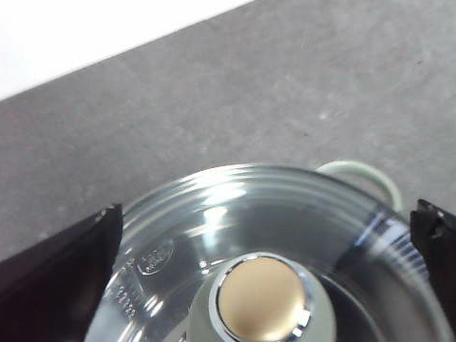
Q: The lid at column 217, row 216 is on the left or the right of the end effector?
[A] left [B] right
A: A
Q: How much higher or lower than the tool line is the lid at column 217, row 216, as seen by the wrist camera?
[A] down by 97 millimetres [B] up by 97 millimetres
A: A
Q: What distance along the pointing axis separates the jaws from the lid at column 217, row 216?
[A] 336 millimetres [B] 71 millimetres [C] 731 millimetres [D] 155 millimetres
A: D
